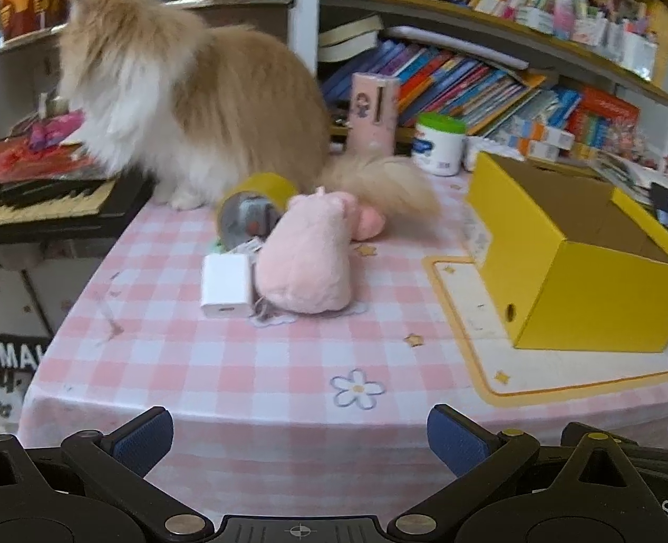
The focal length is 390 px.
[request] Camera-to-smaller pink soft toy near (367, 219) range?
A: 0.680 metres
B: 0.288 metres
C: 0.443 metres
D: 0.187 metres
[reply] C: 0.443 metres
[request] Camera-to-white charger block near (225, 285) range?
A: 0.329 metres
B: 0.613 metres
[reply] A: 0.329 metres
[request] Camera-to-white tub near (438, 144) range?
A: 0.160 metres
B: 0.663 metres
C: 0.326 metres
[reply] B: 0.663 metres
